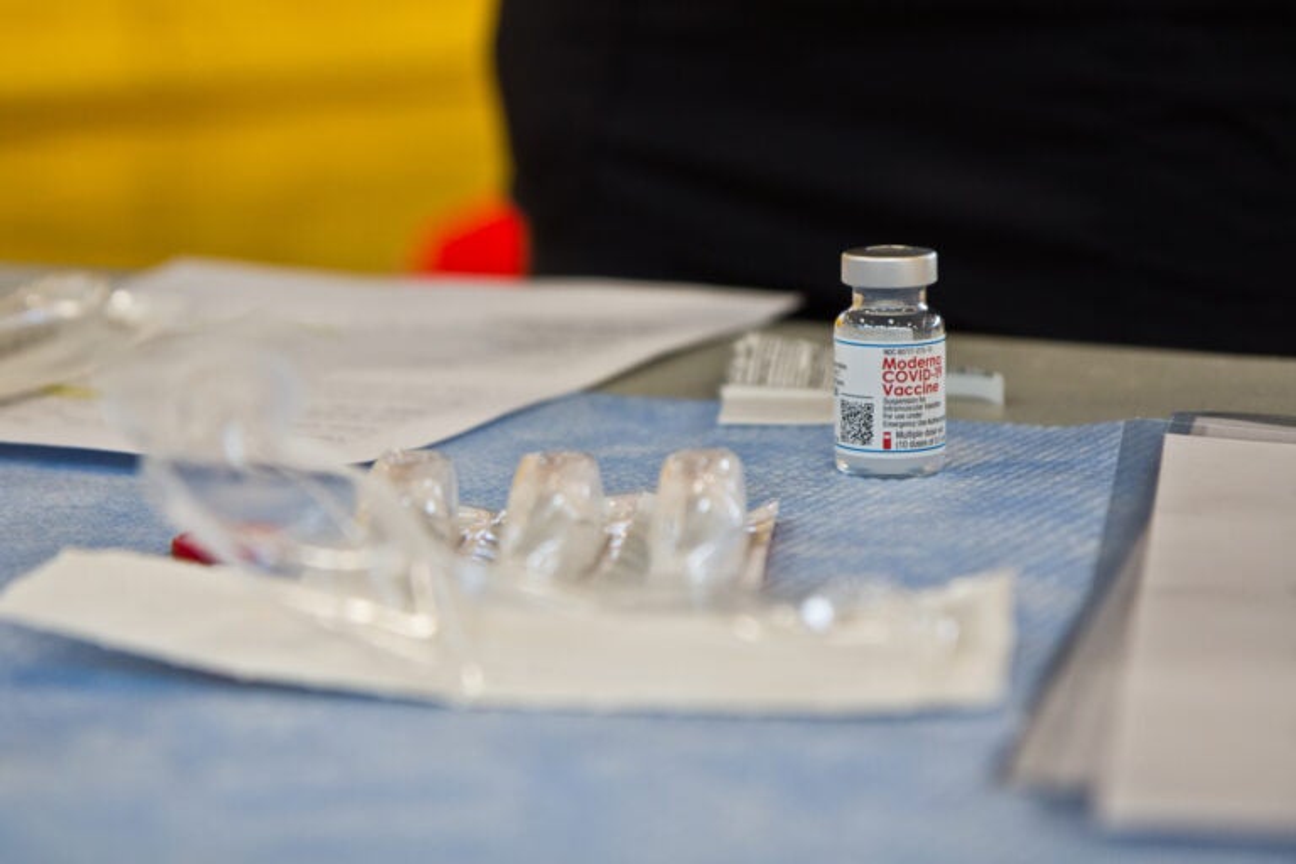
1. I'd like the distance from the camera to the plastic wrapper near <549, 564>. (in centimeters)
44.3 cm
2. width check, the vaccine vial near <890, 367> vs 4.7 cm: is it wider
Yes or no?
no
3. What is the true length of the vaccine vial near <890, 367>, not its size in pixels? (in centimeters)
4.9 cm
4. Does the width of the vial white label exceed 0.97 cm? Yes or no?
yes
